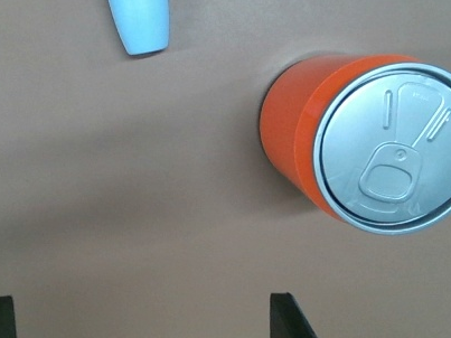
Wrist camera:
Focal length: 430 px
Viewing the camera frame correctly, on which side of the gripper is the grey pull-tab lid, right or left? right
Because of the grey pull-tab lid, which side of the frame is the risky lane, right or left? right
